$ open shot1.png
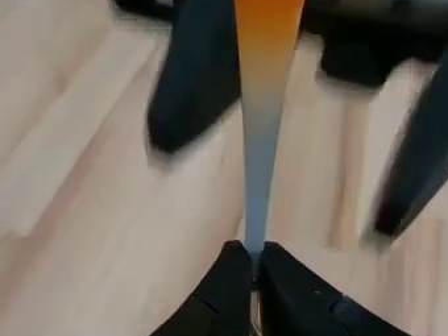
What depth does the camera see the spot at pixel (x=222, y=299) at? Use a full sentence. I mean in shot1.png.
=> The spot at pixel (x=222, y=299) has a depth from the camera of 72 millimetres.
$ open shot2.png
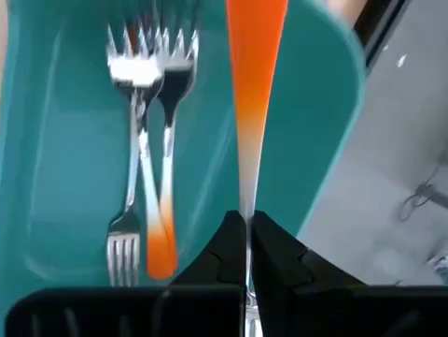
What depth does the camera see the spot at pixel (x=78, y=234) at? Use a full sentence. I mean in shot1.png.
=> Measured from the camera, the spot at pixel (x=78, y=234) is 306 millimetres away.
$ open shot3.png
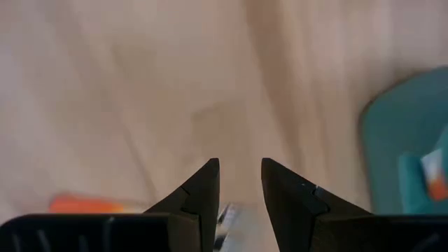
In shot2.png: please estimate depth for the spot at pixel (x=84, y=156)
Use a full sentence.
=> The camera sees the spot at pixel (x=84, y=156) at a depth of 173 millimetres.
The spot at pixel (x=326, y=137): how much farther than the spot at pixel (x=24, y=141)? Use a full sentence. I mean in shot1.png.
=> Subtracting the depth of the spot at pixel (x=24, y=141) from that of the spot at pixel (x=326, y=137) gives 77 millimetres.
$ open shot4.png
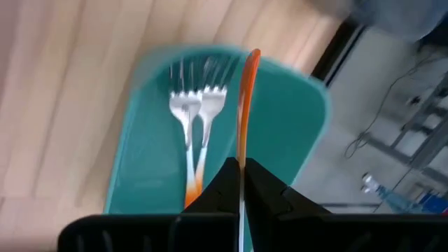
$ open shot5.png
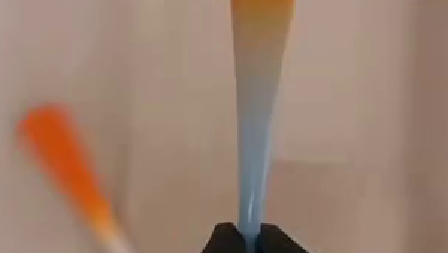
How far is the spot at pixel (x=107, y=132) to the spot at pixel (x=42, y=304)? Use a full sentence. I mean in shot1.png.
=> Measured point to point, the spot at pixel (x=107, y=132) and the spot at pixel (x=42, y=304) are 152 millimetres apart.
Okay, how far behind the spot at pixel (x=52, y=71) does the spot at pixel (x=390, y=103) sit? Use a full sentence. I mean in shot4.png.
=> Measured from the camera, the spot at pixel (x=390, y=103) sits behind the spot at pixel (x=52, y=71) by 2103 millimetres.
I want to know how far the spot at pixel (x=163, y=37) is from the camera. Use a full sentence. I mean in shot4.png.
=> The spot at pixel (x=163, y=37) has a depth from the camera of 166 millimetres.
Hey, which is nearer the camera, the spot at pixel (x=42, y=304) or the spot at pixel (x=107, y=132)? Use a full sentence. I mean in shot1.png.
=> Between the spot at pixel (x=42, y=304) and the spot at pixel (x=107, y=132), the one more in the foreground is the spot at pixel (x=42, y=304).
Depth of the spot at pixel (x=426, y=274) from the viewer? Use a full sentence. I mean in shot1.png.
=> Looking through the camera, the spot at pixel (x=426, y=274) is about 350 millimetres away.
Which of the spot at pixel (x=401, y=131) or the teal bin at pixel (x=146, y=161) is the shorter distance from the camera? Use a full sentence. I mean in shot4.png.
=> Of the teal bin at pixel (x=146, y=161) and the spot at pixel (x=401, y=131), the one nearer the lens is the teal bin at pixel (x=146, y=161).
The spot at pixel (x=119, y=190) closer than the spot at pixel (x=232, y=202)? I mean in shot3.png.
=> yes
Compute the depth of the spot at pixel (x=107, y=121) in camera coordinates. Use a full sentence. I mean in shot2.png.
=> Seen from the camera, the spot at pixel (x=107, y=121) lies at a depth of 171 millimetres.
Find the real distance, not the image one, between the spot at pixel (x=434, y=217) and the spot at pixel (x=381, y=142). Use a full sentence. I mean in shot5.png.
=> In the real scene, the spot at pixel (x=434, y=217) and the spot at pixel (x=381, y=142) are separated by 41 millimetres, point to point.
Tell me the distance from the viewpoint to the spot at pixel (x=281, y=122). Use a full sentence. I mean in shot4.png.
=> The spot at pixel (x=281, y=122) appears at a camera distance of 207 millimetres.
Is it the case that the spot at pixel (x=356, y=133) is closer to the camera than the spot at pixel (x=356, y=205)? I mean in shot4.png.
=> yes
